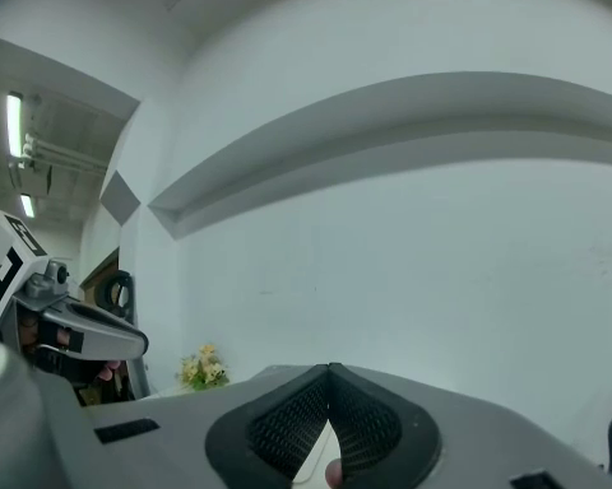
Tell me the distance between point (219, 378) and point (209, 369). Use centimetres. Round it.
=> 5
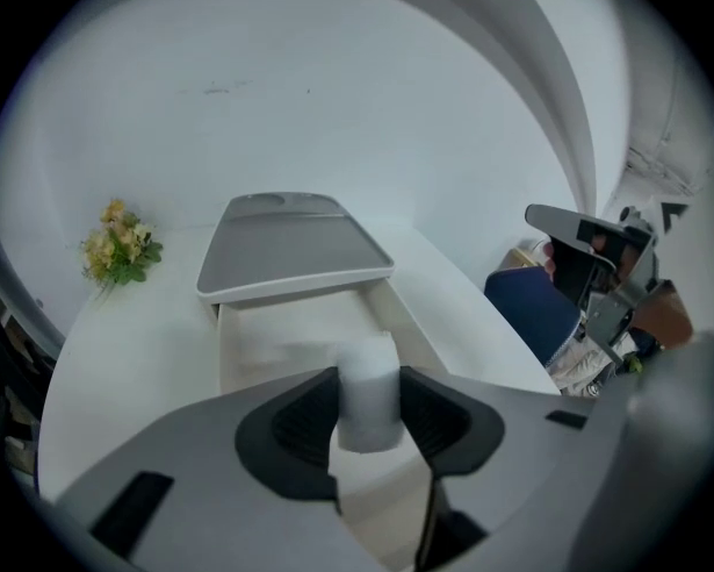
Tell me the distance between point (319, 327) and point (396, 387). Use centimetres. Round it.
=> 13
